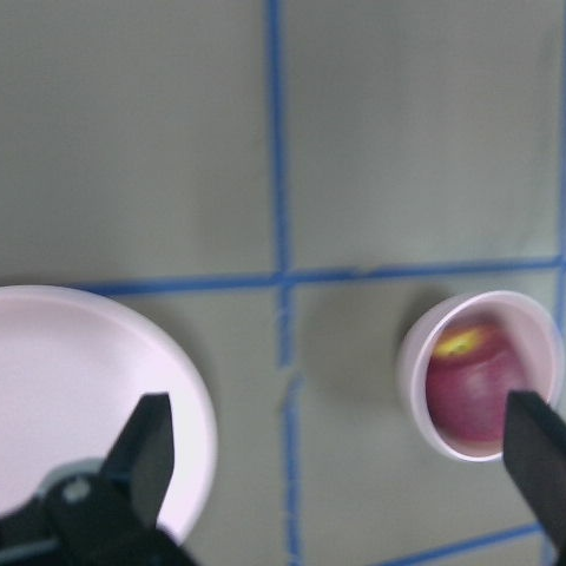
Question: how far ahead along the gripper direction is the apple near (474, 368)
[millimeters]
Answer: Still 216 mm.

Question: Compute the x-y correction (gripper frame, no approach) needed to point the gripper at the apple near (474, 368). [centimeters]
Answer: The gripper should go 11 cm to the right and 7 cm down.

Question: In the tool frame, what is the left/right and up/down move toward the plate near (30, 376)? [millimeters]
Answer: The in-plane displacement from the gripper axis to the plate near (30, 376) amounts to 158 mm to the left and 40 mm down.

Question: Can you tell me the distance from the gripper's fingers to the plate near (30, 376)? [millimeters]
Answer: I estimate 206 mm.

